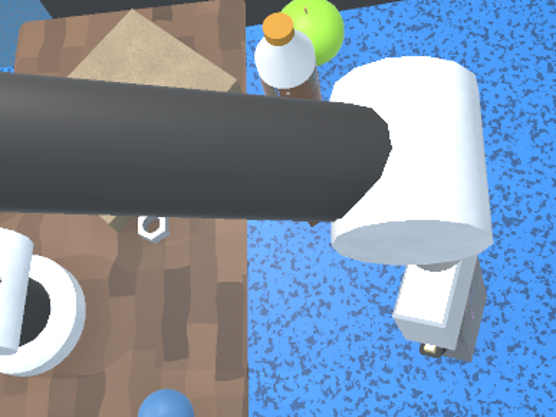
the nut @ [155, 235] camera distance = 78.9 cm.
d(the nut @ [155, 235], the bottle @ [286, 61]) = 24.4 cm.
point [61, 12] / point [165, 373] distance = 85.3 cm.
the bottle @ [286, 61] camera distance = 70.4 cm.
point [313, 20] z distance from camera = 79.0 cm.
